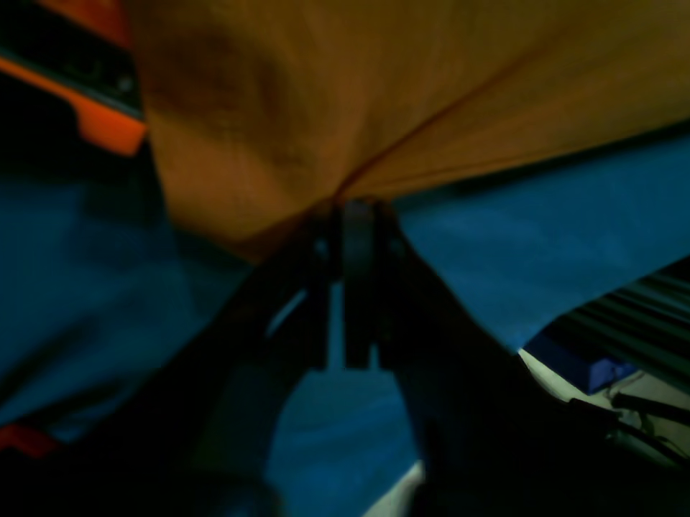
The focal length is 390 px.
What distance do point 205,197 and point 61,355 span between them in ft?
0.198

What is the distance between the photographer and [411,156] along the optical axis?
0.118 meters

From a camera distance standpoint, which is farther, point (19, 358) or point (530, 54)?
point (530, 54)

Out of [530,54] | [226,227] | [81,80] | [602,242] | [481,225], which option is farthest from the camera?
[602,242]

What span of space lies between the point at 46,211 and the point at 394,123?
93 mm

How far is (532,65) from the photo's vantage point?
0.410 ft

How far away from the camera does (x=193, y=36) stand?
83 millimetres

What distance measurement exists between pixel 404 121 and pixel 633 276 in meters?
0.157

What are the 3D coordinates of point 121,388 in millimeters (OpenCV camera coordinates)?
(-66, 38, 115)

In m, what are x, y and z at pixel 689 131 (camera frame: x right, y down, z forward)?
(0.156, -0.057, 0.172)

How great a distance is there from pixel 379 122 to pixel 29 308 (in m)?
0.104

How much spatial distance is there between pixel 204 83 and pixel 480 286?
0.401 feet

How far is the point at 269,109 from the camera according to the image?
97 millimetres

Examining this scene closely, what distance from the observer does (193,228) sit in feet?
0.333

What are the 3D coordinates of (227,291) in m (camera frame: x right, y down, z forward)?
(-0.035, 0.010, 0.118)

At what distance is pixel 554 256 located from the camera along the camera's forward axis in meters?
0.168

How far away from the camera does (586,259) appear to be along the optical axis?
0.577 feet

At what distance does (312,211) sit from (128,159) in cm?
4.7

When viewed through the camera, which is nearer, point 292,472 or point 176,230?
point 176,230

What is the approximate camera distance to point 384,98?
110mm

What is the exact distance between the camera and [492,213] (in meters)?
0.148

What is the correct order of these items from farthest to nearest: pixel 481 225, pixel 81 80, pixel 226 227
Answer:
pixel 481 225, pixel 226 227, pixel 81 80
